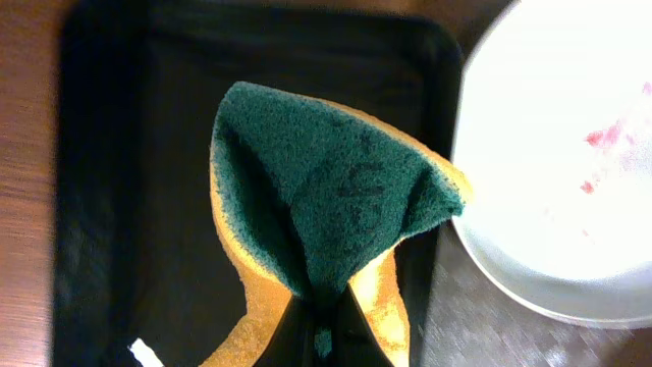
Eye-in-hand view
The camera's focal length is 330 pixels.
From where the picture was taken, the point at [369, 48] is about 18.3 centimetres away.
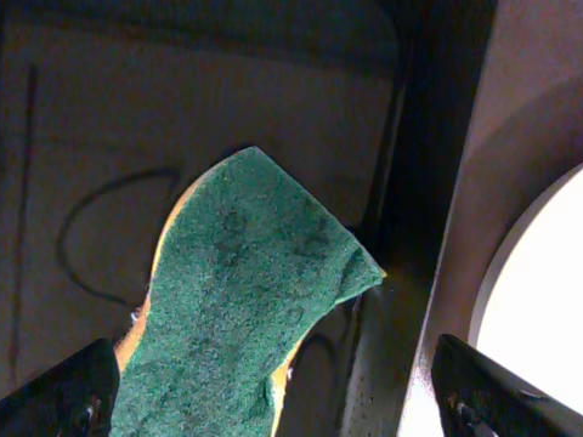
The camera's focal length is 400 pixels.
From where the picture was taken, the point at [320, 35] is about 14.9 centimetres away.
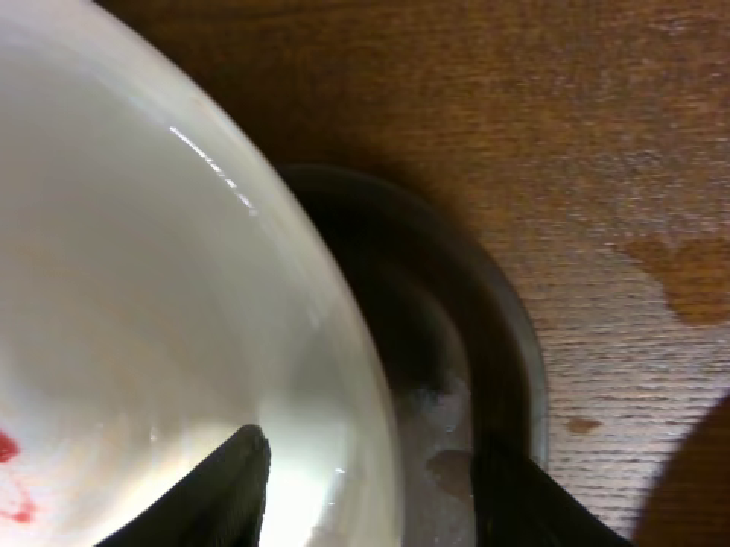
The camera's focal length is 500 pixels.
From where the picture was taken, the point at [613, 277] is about 10.7 centimetres away.
